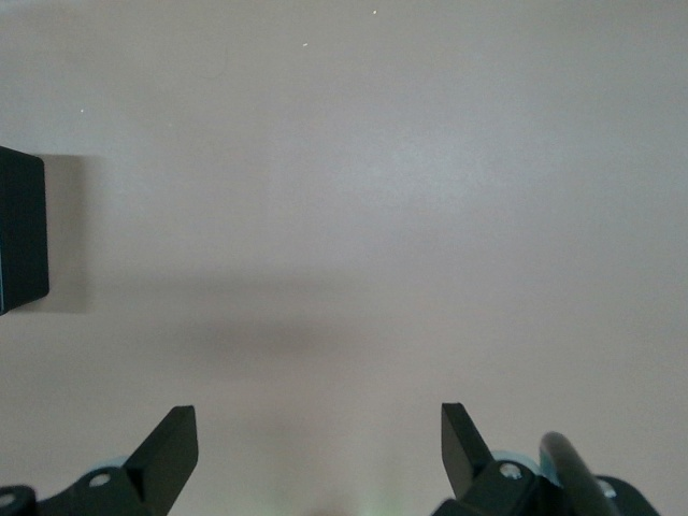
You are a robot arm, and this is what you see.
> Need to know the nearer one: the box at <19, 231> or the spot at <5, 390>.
the box at <19, 231>
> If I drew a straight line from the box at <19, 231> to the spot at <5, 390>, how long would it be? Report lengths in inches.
11.9 inches
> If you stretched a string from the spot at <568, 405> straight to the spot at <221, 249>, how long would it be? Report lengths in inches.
24.6 inches
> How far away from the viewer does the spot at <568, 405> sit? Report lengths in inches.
27.0 inches
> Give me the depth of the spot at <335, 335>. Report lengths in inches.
26.8 inches
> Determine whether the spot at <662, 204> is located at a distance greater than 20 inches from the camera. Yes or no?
yes
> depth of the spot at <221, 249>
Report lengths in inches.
26.3 inches
